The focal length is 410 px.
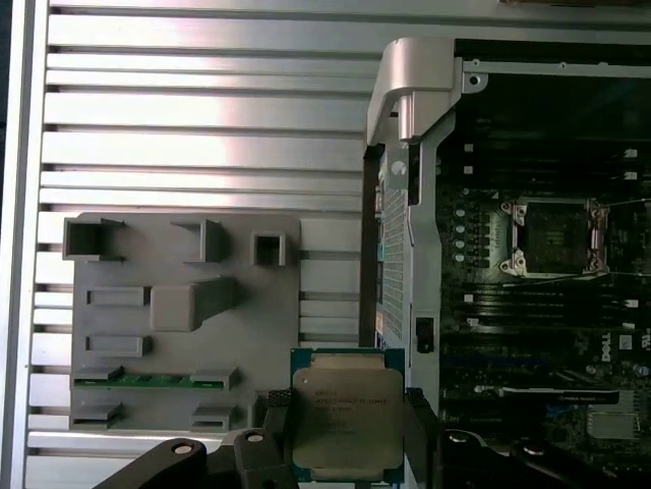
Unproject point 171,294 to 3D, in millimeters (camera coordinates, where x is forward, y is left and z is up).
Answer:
(249, 94, -28)

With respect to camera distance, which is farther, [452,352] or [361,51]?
[361,51]

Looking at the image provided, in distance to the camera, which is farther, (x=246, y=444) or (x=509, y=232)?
(x=509, y=232)

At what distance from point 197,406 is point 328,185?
0.25 meters

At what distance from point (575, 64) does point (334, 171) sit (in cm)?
21.8

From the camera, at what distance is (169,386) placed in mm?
357

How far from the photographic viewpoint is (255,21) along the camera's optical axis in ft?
1.32

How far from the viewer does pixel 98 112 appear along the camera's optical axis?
0.40m

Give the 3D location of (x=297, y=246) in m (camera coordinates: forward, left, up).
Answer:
(0.391, 0.025, 0.003)

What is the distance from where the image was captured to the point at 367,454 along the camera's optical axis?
0.15 m

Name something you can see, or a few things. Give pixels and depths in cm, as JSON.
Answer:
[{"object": "cpu", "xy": [348, 417], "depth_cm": 15.3}]

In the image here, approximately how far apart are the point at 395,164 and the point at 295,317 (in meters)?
0.20

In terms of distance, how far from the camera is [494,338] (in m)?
0.37

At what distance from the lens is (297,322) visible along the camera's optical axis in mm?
389

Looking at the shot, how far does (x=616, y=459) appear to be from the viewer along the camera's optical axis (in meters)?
0.37

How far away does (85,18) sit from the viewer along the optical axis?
0.40 metres

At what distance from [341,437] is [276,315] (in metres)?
0.24

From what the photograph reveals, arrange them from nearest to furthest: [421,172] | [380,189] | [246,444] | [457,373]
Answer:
1. [246,444]
2. [421,172]
3. [457,373]
4. [380,189]
